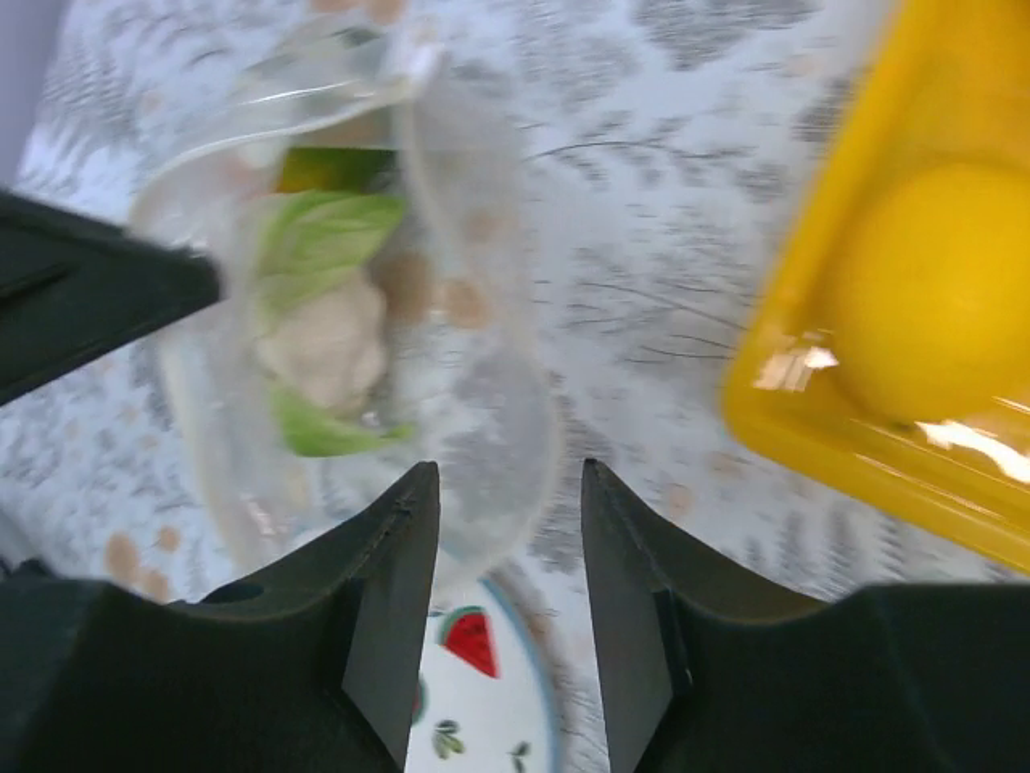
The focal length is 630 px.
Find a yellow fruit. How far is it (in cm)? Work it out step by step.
Pixel: (927, 289)
Opposite edges: (927, 171), (927, 421)
Span in the image = 421 − 171 = 250 px
Physical span ≈ 7.8 cm
Distance = focal length × physical span / span in the image = 630 × 7.8 / 250 = 19.7 cm
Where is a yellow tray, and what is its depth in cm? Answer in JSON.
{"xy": [945, 95], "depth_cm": 23.4}
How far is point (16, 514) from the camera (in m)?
0.507
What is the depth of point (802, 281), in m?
0.203
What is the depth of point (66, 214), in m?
0.162
